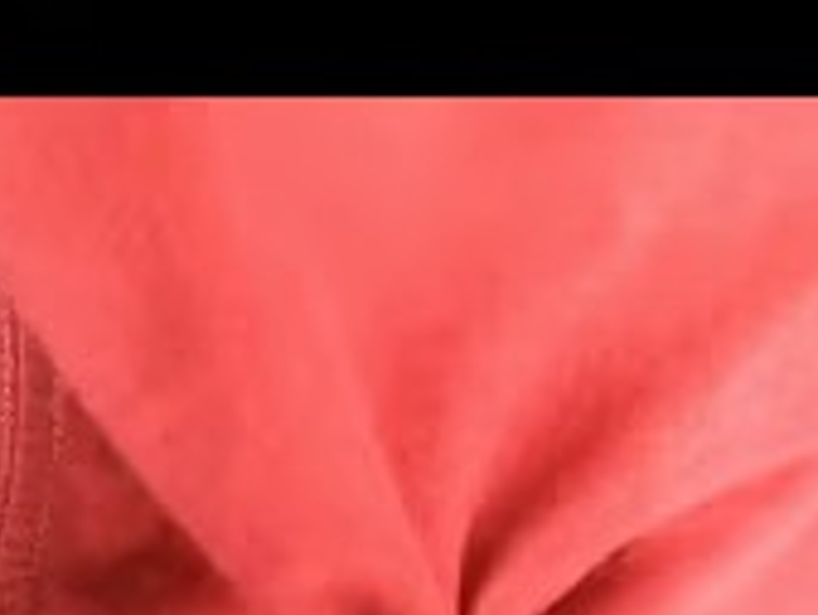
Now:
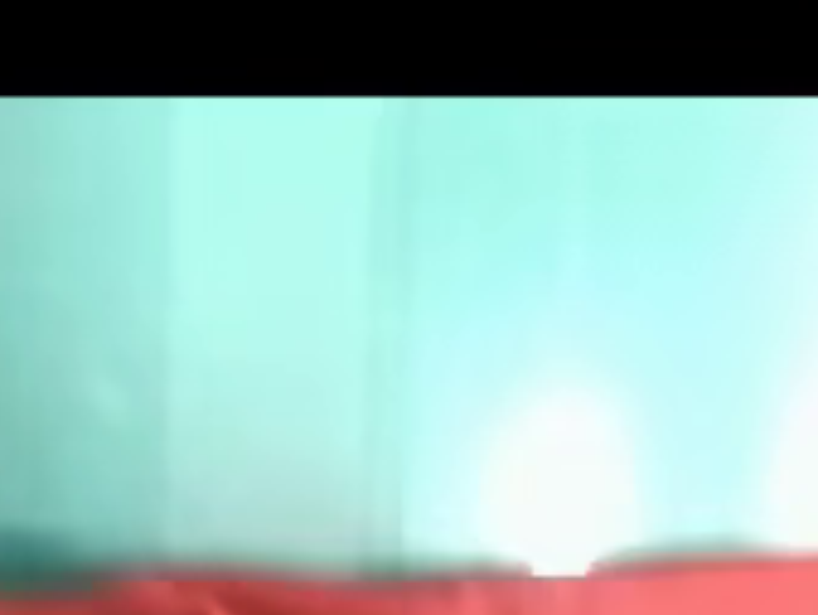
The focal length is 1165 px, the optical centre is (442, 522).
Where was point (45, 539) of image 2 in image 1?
out of view
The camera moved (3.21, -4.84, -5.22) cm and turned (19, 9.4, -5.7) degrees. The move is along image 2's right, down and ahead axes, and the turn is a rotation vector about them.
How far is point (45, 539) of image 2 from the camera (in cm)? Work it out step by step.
In image 1: out of view, so can't triangulate
Depth ~ 25.3 cm
